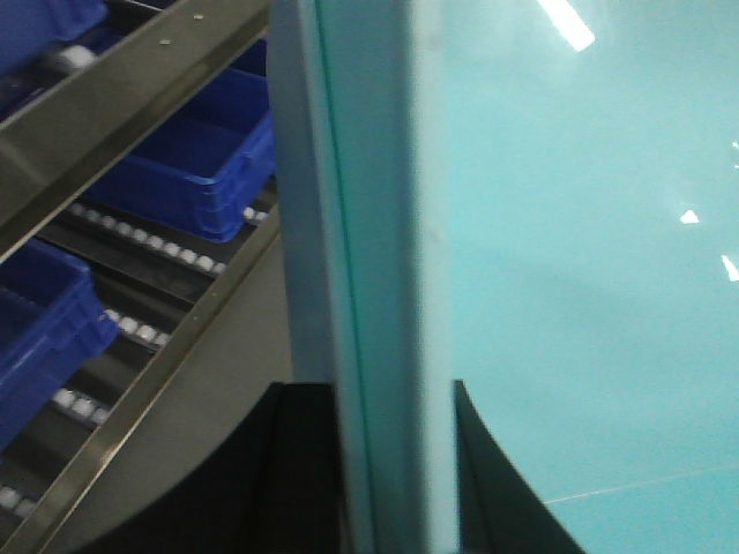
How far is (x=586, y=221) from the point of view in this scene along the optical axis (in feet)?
0.62

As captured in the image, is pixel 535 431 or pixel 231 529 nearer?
pixel 231 529

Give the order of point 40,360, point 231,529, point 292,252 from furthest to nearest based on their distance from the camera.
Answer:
point 40,360, point 292,252, point 231,529

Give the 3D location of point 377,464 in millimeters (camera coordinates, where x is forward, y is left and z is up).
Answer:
(86, -3, -32)

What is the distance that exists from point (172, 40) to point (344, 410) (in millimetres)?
526

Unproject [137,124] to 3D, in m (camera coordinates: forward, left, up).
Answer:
(0.530, 0.201, 0.119)

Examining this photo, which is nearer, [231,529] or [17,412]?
[231,529]

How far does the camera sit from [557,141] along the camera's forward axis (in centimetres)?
18.1

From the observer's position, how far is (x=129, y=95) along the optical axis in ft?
1.66

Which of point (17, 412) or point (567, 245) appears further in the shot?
point (17, 412)

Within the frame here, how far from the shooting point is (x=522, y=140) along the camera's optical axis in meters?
0.18

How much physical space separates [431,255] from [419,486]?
33 millimetres

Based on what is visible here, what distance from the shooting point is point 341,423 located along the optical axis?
9.0 cm

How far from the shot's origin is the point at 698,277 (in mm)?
204

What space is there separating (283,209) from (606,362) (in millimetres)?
123

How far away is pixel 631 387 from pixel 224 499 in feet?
0.57

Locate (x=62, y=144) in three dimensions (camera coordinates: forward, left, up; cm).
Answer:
(45.8, 23.3, 8.6)

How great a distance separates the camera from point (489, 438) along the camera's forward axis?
8.8 centimetres

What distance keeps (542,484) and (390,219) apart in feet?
0.55

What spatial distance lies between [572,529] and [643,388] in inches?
2.17

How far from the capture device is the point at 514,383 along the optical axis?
19.5 centimetres

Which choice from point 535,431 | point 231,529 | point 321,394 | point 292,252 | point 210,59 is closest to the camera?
point 231,529

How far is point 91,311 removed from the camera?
818 millimetres
